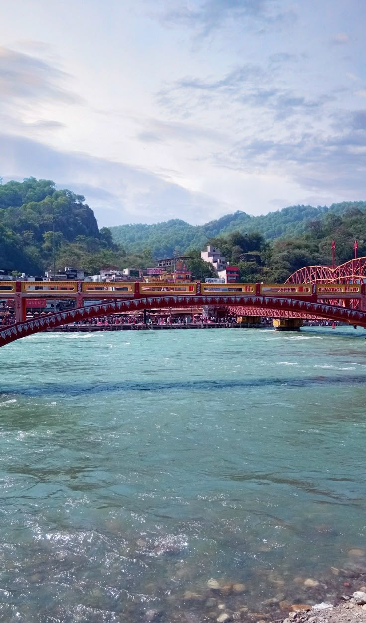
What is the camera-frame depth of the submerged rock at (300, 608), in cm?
909.4
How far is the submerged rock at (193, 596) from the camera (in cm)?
963.3
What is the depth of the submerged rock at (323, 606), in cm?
902.3
